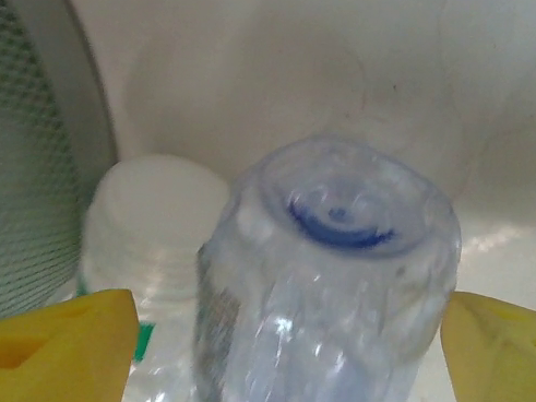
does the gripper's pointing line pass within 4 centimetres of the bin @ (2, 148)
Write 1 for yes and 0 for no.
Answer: 0
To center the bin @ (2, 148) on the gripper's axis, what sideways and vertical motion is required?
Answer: 2.7 inches to the left, 1.1 inches up
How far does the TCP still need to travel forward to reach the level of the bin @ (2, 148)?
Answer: about 0.9 inches
